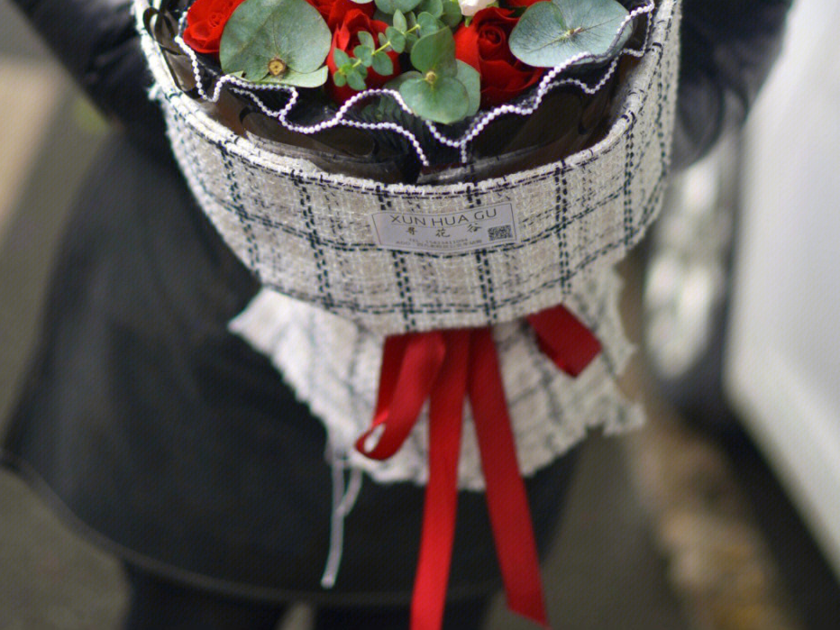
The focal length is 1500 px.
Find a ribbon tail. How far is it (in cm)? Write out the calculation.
Pixel: (503, 484)
Edges: (477, 333), (530, 618)
Span in pixels = sqrt((530 - 477)^2 + (618 - 333)^2) = 290 px
Actual span ≈ 19.8 cm
Depth = focal length * actual span / span in pixels = 1500 * 19.8 / 290 = 102.4 cm
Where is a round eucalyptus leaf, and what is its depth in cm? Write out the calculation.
Pixel: (570, 30)
Edges: (509, 41), (628, 20)
Span in pixels = sqrt((628 - 509)^2 + (41 - 20)^2) = 121 px
Actual span ≈ 6.5 cm
Depth = focal length * actual span / span in pixels = 1500 * 6.5 / 121 = 80.6 cm
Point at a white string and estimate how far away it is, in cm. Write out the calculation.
Pixel: (339, 510)
Edges: (331, 588), (342, 451)
Span in pixels = sqrt((342 - 331)^2 + (588 - 451)^2) = 137 px
Actual span ≈ 10.7 cm
Depth = focal length * actual span / span in pixels = 1500 * 10.7 / 137 = 117.2 cm
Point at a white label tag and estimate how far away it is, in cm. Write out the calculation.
Pixel: (446, 229)
Edges: (375, 232), (515, 226)
Span in pixels = sqrt((515 - 375)^2 + (232 - 226)^2) = 140 px
Actual span ≈ 7.9 cm
Depth = focal length * actual span / span in pixels = 1500 * 7.9 / 140 = 84.6 cm
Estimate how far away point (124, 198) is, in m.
1.28
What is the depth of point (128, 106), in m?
1.10
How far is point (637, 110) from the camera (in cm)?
84.5
